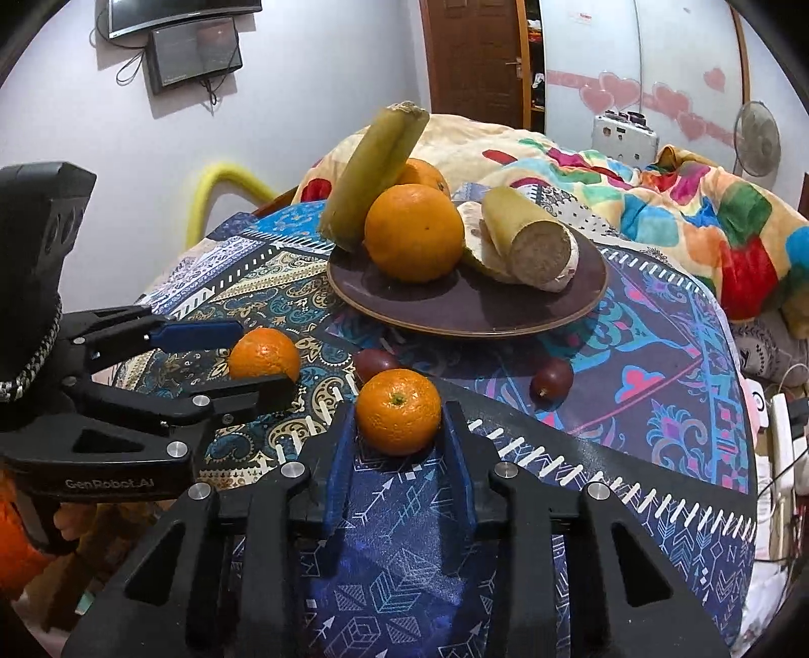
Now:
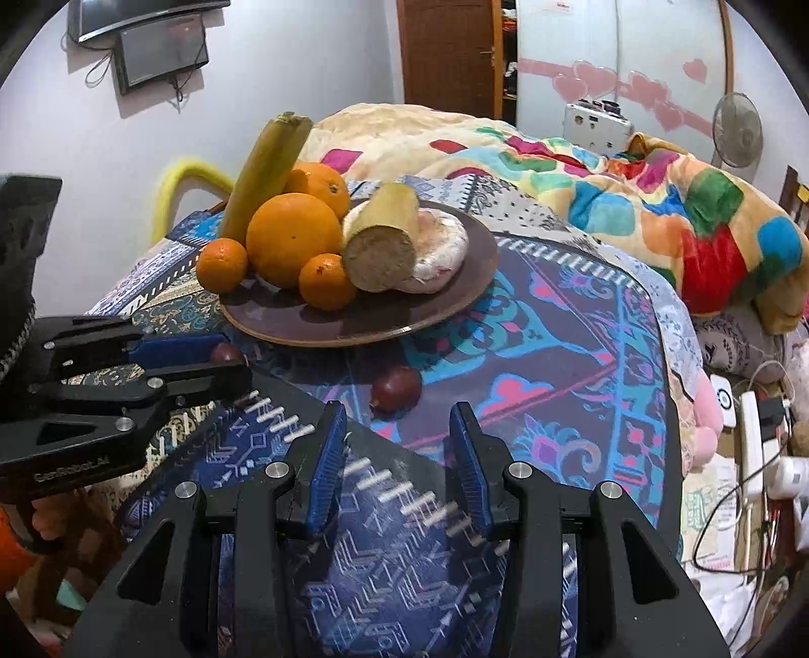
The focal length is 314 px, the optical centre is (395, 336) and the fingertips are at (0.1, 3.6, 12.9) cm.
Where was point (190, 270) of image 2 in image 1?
[266, 263]
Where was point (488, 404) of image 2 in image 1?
[623, 391]
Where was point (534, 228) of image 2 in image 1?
[611, 237]
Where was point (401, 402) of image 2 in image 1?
[563, 391]
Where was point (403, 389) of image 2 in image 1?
[565, 378]
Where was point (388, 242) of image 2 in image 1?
[549, 238]
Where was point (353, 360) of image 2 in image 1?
[502, 353]
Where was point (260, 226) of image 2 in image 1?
[385, 216]
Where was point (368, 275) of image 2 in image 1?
[530, 268]
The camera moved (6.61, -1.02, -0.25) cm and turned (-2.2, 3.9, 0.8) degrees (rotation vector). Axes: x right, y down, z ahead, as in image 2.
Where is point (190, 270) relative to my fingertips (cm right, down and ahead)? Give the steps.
Same point in image 1: (266, 263)
Lens distortion: too large to triangulate
Depth ≈ 26.1 cm
Right of the camera ≈ -20.6 cm
Down from the camera ≈ -6.6 cm
Offset = (right, down, depth) − fingertips = (-20.6, -6.6, 26.1) − (0.1, 3.6, 12.9) = (-20.7, -10.2, 13.2) cm
Would closing now pinch that exact spot? no
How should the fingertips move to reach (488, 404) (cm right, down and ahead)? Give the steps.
Same point in image 1: (623, 391)
Lens distortion: too large to triangulate
Depth ≈ 14.1 cm
Right of the camera ≈ 4.4 cm
Down from the camera ≈ 3.2 cm
Offset = (right, down, depth) − fingertips = (4.4, 3.2, 14.1) − (0.1, 3.6, 12.9) = (4.3, -0.4, 1.2) cm
Would closing now pinch that exact spot? maybe
